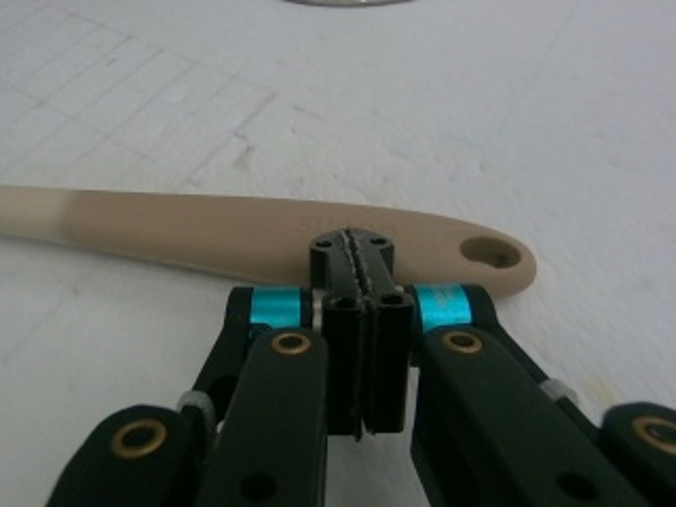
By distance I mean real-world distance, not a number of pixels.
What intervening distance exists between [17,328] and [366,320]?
0.322 ft

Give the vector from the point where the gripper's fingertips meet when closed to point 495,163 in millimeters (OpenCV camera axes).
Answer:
(47, -33, 28)

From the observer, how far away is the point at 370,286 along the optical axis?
79 mm

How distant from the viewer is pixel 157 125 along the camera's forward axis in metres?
0.15

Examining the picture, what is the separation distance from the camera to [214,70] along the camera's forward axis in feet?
0.56

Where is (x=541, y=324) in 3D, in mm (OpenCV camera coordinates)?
(48, 17, 113)

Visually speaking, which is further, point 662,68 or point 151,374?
point 662,68

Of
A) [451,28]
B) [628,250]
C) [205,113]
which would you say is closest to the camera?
[628,250]

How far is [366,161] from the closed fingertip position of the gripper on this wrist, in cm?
4.7

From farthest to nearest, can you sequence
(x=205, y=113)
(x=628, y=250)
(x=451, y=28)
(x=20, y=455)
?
1. (x=451, y=28)
2. (x=205, y=113)
3. (x=628, y=250)
4. (x=20, y=455)

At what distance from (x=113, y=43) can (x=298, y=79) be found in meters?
0.09

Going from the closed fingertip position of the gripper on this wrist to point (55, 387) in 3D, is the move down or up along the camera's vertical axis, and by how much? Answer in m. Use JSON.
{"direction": "down", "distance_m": 0.026}

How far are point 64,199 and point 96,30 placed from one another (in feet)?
0.41

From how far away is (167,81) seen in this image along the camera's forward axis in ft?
0.55

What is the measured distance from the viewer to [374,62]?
0.555 ft

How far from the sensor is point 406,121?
0.497ft

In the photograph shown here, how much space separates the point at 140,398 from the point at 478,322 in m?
0.08

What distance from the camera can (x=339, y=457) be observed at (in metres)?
0.10

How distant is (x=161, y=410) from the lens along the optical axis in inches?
2.23

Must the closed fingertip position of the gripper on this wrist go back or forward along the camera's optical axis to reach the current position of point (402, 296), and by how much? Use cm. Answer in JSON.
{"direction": "back", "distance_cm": 3.7}

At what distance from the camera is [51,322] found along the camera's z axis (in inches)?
4.54

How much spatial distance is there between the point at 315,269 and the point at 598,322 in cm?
7.0

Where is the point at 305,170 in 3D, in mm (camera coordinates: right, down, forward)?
(-10, -26, 142)

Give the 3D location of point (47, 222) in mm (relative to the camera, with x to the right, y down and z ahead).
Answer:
(-71, -8, 107)

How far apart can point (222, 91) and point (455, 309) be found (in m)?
0.12

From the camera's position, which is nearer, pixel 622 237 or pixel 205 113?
pixel 622 237

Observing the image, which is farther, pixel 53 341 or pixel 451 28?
pixel 451 28
